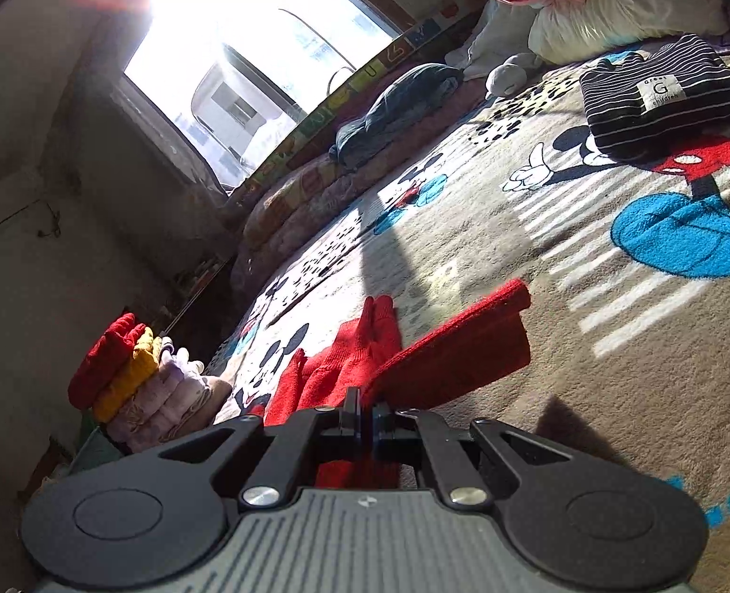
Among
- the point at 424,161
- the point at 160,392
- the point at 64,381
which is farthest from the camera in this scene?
the point at 64,381

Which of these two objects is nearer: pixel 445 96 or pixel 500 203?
pixel 500 203

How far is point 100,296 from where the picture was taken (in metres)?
1.756

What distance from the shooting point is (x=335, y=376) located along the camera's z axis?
34.0 cm

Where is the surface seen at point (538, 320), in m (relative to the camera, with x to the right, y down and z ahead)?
(0.116, 0.015, 0.215)

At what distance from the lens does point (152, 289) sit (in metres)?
2.081

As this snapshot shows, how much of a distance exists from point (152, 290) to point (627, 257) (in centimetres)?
248.1

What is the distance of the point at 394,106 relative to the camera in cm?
112.3

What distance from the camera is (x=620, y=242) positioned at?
19.7cm

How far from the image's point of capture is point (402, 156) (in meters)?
1.130

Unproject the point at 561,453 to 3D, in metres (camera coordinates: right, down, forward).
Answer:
(0.044, 0.035, 0.065)

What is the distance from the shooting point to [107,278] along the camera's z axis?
185.7cm

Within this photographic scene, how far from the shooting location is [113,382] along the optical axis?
520mm

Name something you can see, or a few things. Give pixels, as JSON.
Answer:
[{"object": "red fabric", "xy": [444, 350]}, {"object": "striped dark folded garment", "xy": [662, 95]}]

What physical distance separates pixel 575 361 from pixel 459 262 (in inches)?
7.90

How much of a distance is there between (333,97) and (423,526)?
1735 millimetres

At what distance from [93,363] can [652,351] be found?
0.748 m

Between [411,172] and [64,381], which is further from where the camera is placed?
[64,381]
